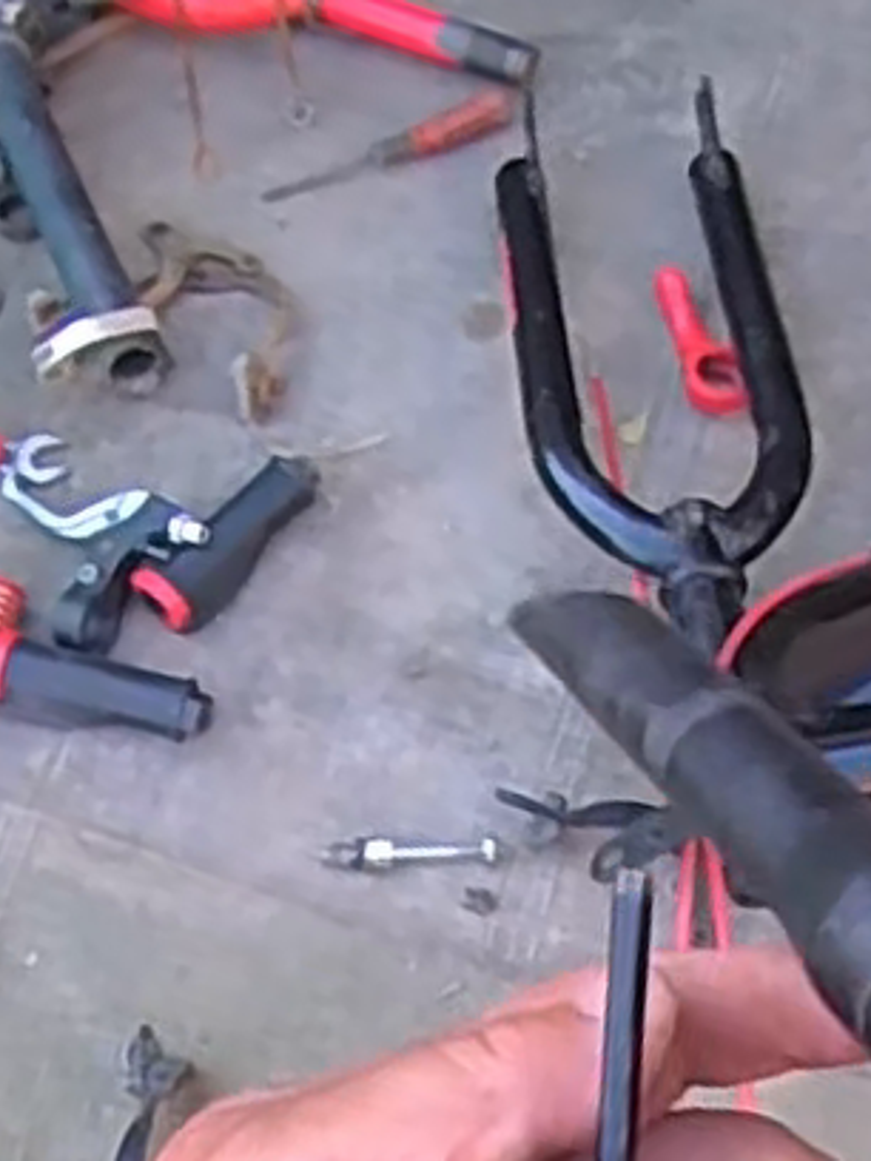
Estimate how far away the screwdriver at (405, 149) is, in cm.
94.6
